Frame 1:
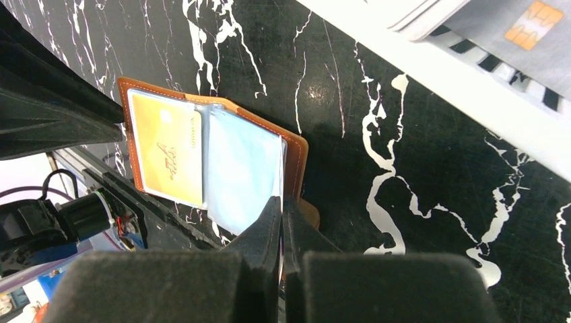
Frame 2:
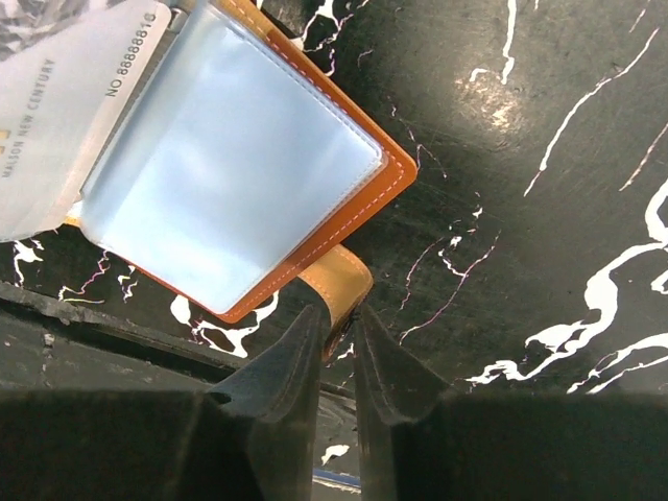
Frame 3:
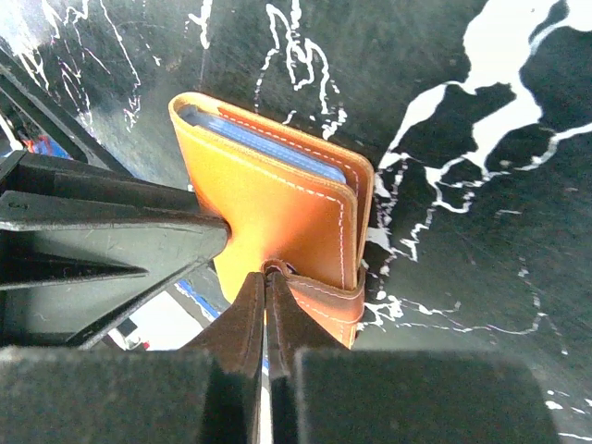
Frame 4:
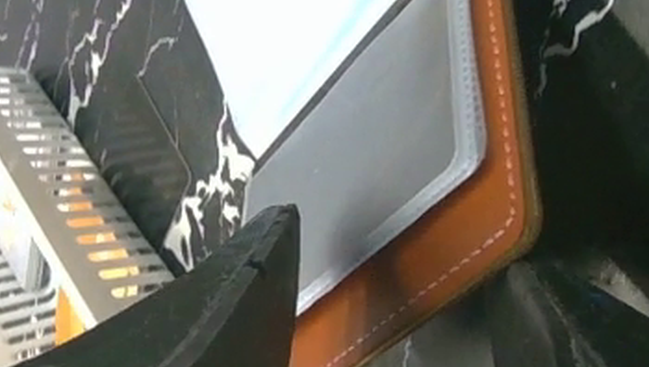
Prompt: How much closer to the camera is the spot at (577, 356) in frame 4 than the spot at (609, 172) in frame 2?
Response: 2.3 in

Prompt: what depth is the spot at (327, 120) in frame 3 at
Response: 4.3 in

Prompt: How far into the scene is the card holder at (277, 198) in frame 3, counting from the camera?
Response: 5.0 in

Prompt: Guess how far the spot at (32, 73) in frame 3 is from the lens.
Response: 9.2 in

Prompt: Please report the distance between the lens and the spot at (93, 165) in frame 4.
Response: 13.0 in

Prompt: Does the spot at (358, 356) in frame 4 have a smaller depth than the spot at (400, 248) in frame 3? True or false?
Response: False

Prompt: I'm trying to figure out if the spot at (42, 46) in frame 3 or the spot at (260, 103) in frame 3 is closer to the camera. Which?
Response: The spot at (260, 103) in frame 3

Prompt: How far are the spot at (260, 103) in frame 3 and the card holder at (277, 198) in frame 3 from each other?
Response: 1.2 in

